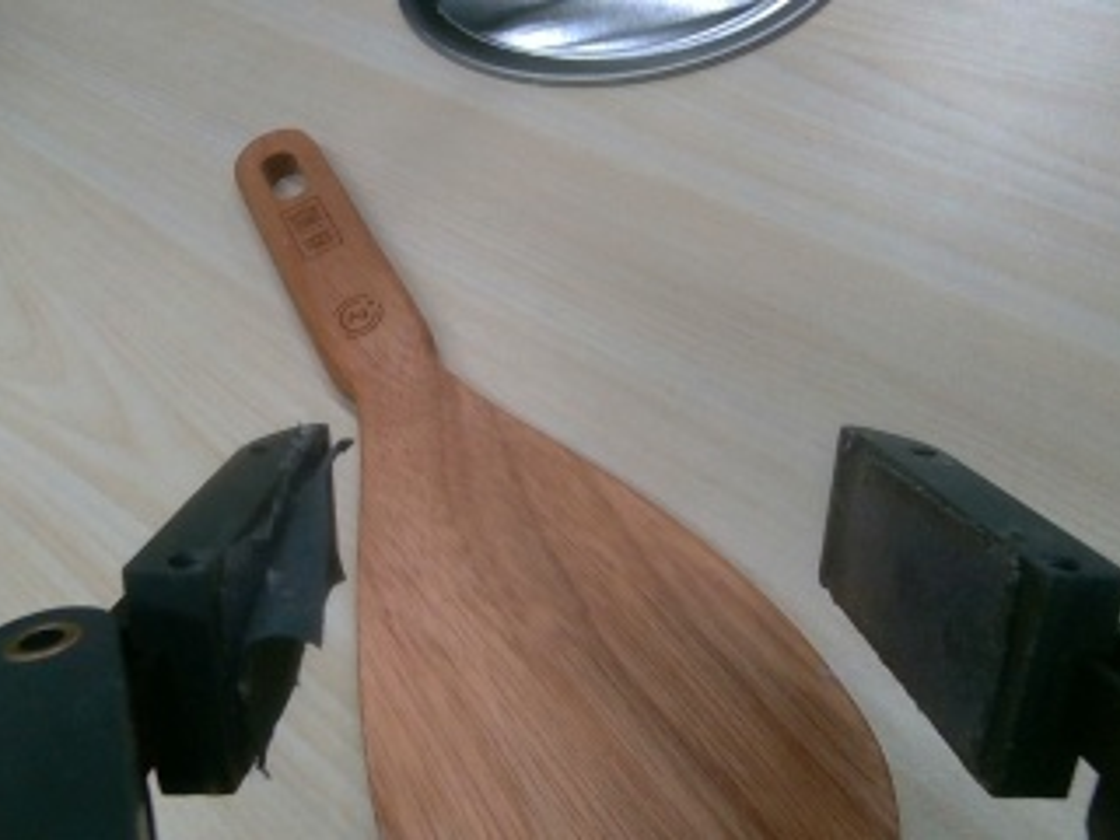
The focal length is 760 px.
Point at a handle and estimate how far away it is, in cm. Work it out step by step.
Location: (358, 313)
Opposite edges: (289, 284), (371, 238)
Apparent size = sqrt((371 - 289)^2 + (284 - 238)^2) = 94 px
True size: about 2.3 cm
Depth = focal length * true size / apparent size = 760 * 2.3 / 94 = 18.6 cm
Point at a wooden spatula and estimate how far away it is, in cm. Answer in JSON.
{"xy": [600, 698], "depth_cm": 12.7}
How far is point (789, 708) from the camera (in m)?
0.122
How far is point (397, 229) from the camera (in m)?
0.197
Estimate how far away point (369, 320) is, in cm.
17.0
